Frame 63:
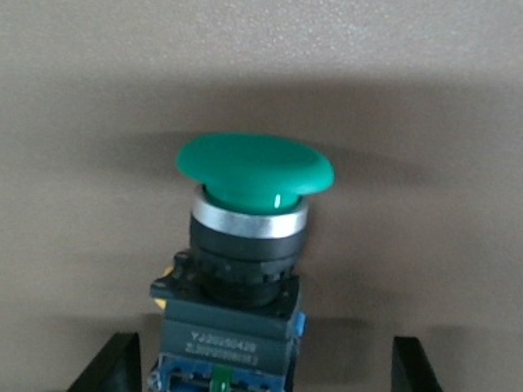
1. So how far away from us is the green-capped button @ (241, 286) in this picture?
13.5 centimeters
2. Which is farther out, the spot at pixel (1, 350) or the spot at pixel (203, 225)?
The spot at pixel (1, 350)
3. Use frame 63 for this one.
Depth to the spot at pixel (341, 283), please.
15.9 centimeters
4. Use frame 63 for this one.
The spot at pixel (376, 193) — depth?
15.1 centimeters
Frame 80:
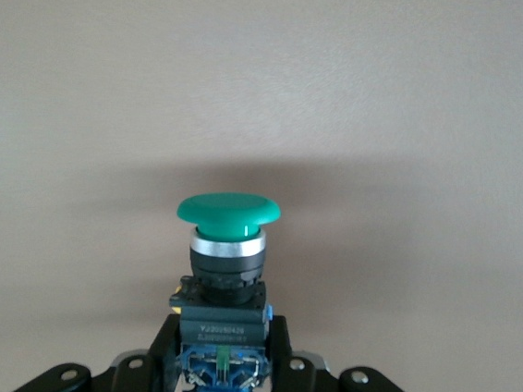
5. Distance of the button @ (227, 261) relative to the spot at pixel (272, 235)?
9.5 centimeters
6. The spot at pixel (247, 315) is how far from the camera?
13.3 centimeters
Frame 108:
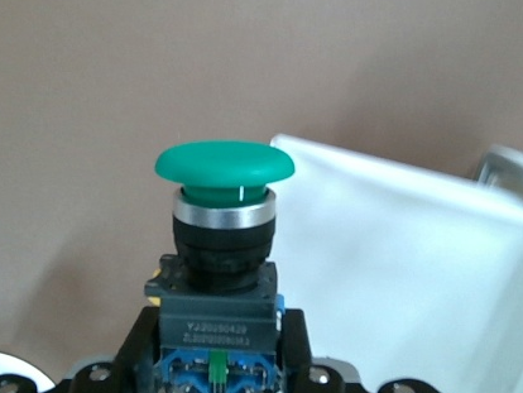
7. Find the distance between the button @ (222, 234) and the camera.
13.3 centimeters
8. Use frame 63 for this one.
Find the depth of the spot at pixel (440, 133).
14.4 centimeters
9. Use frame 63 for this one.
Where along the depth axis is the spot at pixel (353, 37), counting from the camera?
14.1 centimeters
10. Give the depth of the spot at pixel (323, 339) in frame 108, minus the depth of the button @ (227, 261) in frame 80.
22.9 centimeters
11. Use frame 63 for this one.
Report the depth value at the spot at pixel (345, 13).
14.0 centimeters
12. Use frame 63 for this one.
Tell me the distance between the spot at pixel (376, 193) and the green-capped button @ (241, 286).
4.7 centimeters
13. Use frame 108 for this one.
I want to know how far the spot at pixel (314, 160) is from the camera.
31.2 centimeters
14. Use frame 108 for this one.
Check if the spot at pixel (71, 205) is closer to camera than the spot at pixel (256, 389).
No
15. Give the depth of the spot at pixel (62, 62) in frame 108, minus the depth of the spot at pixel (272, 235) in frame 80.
16.4 centimeters
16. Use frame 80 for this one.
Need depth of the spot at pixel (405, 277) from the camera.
22.6 centimeters
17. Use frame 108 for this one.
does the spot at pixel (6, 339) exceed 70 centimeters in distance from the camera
No
